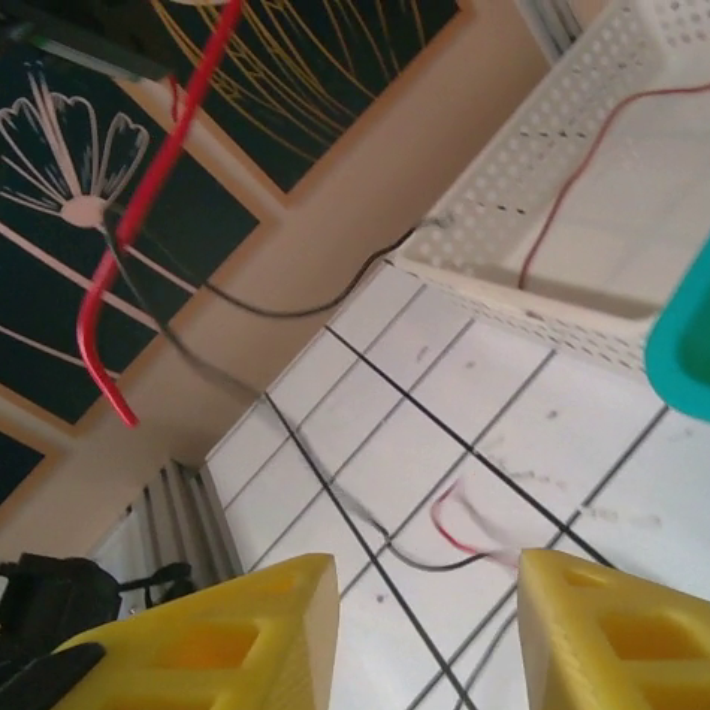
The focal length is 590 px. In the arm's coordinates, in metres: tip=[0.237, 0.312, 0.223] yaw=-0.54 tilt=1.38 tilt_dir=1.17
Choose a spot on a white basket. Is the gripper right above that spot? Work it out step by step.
White basket: pixel (670, 168)
Going straight down, the gripper lands: below the picture
Error right in the picture ≈ 0.105 m
Error up in the picture ≈ 0.393 m
Picture right, in the arm's axes = (cos(yaw), sin(yaw)) = (cos(-0.54), sin(-0.54)) = (0.858, -0.514)
Picture up, in the arm's axes = (-sin(yaw), cos(yaw)) = (0.514, 0.858)
Move = error right × picture right + error up × picture up = 0.105 × (0.858, -0.514) + 0.393 × (0.514, 0.858) = (0.292, 0.283) m
Goal = tip + move = (0.237, 0.312) + (0.292, 0.283) = (0.529, 0.595) m
Distance to move = √(0.292² + 0.283²) = 0.407 m
Lined up (within 0.02 m)? 0.407 ≥ 0.02, so no
